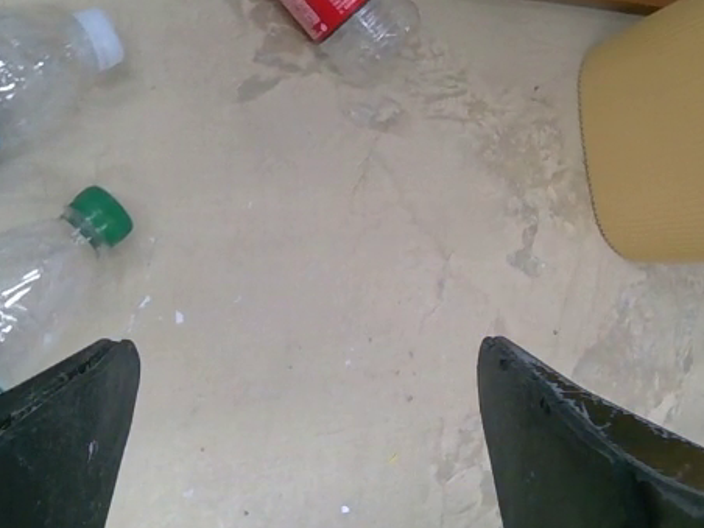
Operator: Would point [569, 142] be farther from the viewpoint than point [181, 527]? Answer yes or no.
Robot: yes
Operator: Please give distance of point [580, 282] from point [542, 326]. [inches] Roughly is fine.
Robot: 2 inches
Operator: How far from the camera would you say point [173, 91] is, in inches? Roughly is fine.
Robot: 16 inches
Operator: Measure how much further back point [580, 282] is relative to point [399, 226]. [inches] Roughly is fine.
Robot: 3 inches
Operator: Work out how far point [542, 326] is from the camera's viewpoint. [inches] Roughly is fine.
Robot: 21 inches
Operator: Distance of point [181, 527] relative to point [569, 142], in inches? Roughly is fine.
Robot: 16 inches
